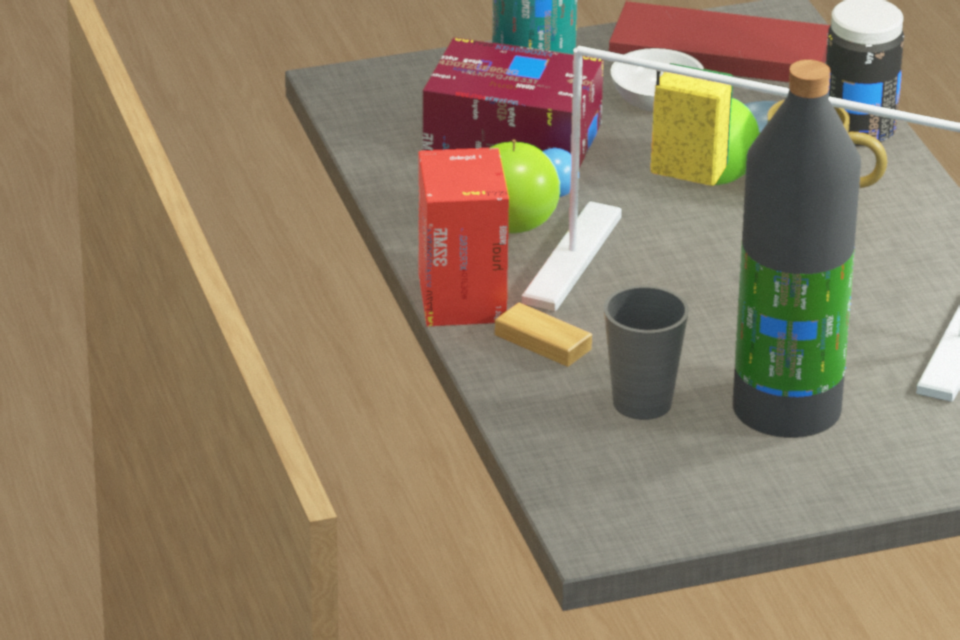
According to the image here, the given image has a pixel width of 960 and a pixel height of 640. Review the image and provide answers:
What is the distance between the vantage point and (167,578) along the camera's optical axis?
329.5 cm

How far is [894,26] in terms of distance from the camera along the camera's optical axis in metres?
3.249

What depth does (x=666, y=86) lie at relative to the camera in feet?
9.900

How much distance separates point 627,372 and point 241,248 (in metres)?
1.489

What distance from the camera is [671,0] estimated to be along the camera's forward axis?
191.69 inches

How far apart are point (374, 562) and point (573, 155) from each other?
882mm

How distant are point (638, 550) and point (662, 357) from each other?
0.181m

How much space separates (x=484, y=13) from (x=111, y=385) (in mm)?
1526

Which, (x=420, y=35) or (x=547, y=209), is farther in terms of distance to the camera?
(x=420, y=35)

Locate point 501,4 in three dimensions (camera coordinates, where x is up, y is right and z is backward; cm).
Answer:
(28.2, 1.9, -330.8)

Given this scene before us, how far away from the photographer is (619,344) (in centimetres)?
291.3

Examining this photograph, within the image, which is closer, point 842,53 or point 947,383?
point 947,383

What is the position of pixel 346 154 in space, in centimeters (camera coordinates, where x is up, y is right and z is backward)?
(14.7, -11.9, -328.9)

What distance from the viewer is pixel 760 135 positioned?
283.4 centimetres

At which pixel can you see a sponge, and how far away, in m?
(691, 127), 3.028 m

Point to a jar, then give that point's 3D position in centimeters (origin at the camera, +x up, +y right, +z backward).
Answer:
(866, 62), at (22.7, 34.0, -325.4)

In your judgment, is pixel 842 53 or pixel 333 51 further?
pixel 333 51

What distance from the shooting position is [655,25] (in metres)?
3.447

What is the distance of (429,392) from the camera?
411.2 cm
